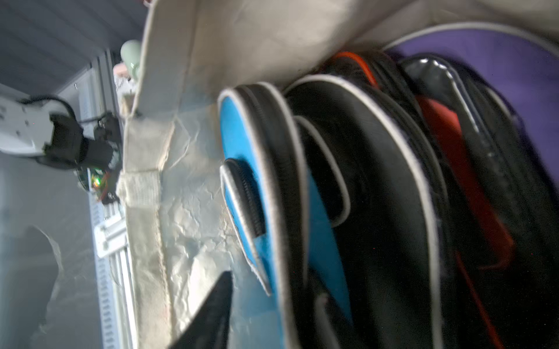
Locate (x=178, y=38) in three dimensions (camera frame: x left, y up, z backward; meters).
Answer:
(0.044, 0.059, -0.093)

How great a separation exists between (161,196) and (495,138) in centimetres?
20.4

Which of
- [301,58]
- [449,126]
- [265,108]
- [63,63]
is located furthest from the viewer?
[63,63]

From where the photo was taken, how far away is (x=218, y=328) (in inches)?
2.35

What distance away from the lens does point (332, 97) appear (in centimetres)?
11.9

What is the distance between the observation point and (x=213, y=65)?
11.8cm

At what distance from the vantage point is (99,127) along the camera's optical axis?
475mm

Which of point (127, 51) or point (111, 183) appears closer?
point (127, 51)

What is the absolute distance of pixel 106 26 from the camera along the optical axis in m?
0.479

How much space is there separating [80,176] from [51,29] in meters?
0.319

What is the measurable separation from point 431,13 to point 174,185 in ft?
0.639

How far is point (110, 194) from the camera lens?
1.401ft

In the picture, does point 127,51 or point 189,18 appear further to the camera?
point 127,51

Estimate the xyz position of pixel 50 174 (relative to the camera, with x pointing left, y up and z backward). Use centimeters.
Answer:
(57.8, -0.5, -51.1)

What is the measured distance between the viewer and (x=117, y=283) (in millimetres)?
389

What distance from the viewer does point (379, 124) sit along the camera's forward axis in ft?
0.319

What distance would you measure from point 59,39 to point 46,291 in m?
0.548

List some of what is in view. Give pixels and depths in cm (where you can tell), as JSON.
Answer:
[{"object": "red-and-black case", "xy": [447, 151], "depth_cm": 10.9}, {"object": "black cover", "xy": [363, 181]}, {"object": "blue cover", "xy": [239, 135]}, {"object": "purple cover", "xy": [484, 54], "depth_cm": 9.6}]
